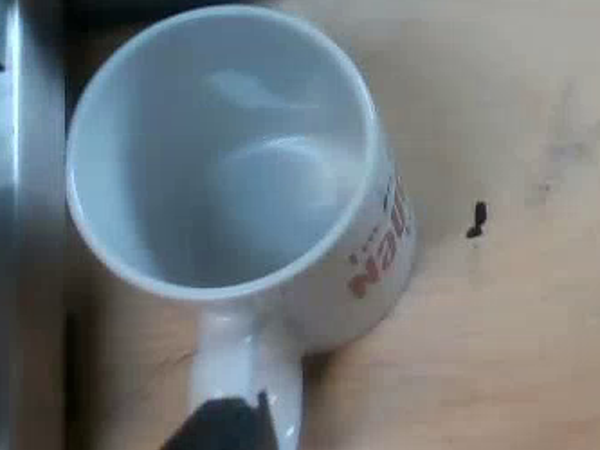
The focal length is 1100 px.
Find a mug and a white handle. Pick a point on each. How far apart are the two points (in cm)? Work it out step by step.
Mug: pixel (236, 189), depth ~ 37.3 cm
White handle: pixel (245, 353), depth ~ 28.2 cm
Gap in the image plane ~ 4.8 cm
Depth gap = 37.3 - 28.2 = 9.1 cm
Distance = sqrt(gap in the image plane**2 + depth gap**2) = sqrt(4.8**2 + 9.1**2) = 10.3 cm
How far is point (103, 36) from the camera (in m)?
0.40
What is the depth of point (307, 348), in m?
0.34
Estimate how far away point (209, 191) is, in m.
0.37
